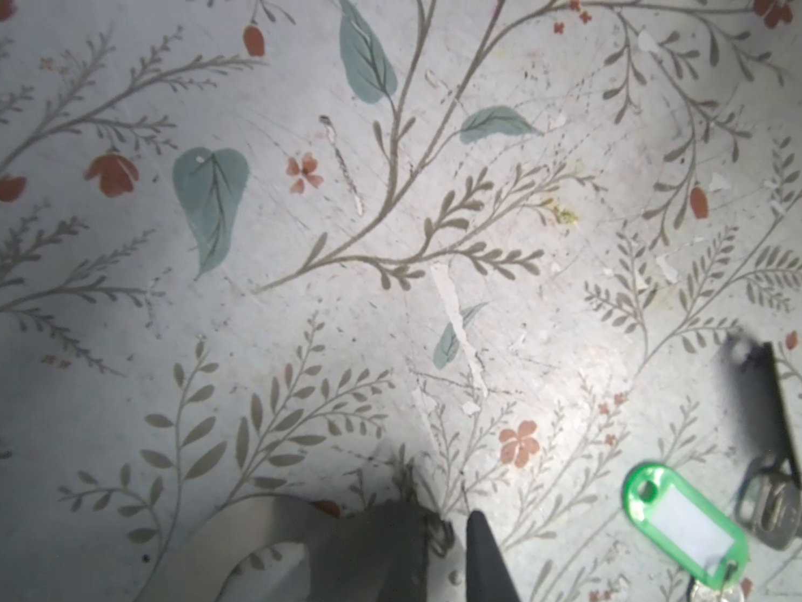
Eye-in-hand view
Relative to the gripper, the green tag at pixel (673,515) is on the right.
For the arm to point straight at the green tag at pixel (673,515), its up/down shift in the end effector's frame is 2.2 centimetres down.
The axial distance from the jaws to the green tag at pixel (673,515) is 2.2 centimetres.
